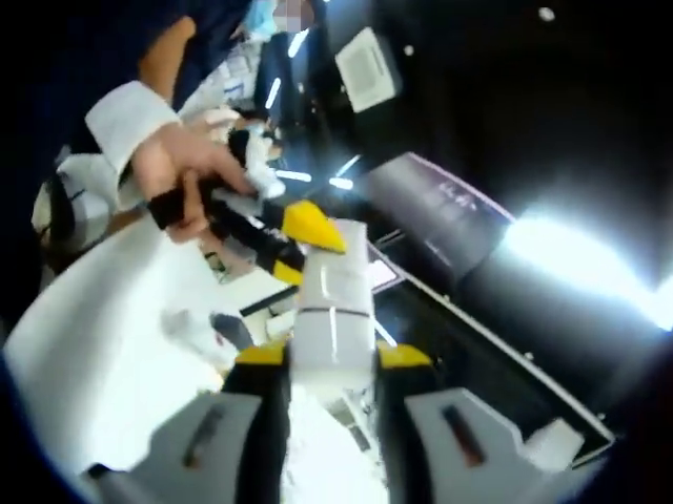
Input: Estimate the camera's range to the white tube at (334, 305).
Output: 0.12 m
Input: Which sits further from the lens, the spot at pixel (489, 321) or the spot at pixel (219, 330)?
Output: The spot at pixel (489, 321)
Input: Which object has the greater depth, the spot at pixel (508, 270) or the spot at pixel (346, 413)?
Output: The spot at pixel (346, 413)
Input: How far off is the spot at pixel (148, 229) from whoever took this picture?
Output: 0.18 m
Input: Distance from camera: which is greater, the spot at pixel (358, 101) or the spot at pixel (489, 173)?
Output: The spot at pixel (358, 101)
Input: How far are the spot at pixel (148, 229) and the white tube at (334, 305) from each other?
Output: 0.22 m
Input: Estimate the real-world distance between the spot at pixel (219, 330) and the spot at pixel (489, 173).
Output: 2.22 m
